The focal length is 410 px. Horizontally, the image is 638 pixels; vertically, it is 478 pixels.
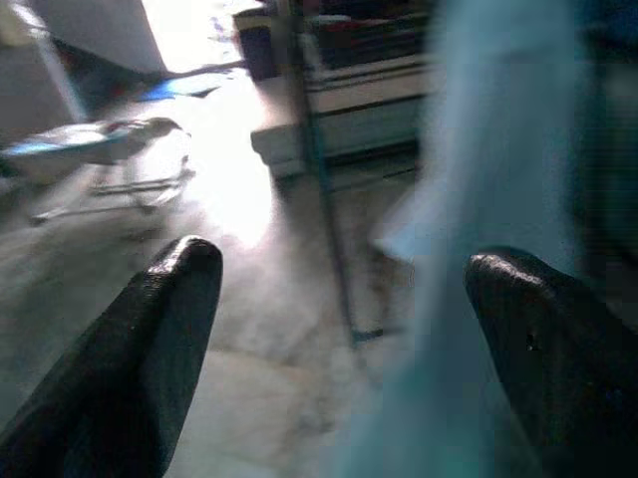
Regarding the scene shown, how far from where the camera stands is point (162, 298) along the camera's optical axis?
0.227 ft

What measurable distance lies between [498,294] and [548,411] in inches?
0.97

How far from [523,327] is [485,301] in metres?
0.014

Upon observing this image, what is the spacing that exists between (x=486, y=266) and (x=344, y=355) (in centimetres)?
81.1

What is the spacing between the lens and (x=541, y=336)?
0.228 feet

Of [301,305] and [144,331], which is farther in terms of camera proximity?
[301,305]

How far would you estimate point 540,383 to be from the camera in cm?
6.9

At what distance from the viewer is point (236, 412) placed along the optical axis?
81.2 centimetres

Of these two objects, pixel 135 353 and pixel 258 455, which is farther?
pixel 258 455

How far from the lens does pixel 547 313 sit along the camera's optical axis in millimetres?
69

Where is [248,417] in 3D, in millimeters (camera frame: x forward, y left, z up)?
(803, 146, -357)

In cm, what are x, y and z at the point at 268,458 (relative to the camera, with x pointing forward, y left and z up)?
(75.4, 10.0, -41.2)

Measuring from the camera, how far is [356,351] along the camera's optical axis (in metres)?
0.868

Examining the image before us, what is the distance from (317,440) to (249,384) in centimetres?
18.2

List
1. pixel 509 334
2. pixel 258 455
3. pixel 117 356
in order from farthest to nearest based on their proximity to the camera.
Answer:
pixel 258 455
pixel 509 334
pixel 117 356

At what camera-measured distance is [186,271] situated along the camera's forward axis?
80mm

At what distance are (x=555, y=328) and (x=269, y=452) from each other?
2.650ft

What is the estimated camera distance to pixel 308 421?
0.786 metres

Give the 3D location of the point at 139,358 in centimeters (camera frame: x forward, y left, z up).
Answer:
(5.9, 2.7, -1.8)

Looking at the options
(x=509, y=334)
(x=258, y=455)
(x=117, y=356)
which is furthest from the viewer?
(x=258, y=455)

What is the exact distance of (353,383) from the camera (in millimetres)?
819

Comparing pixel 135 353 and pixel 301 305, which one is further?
pixel 301 305

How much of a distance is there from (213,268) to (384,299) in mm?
888
